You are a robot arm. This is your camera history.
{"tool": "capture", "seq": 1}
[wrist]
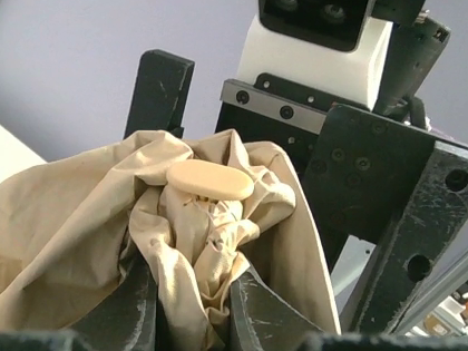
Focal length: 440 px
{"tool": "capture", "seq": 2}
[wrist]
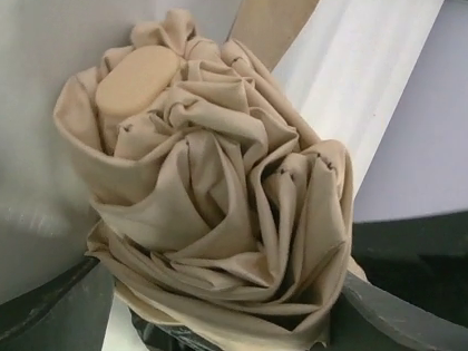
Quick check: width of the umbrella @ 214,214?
8.7 centimetres
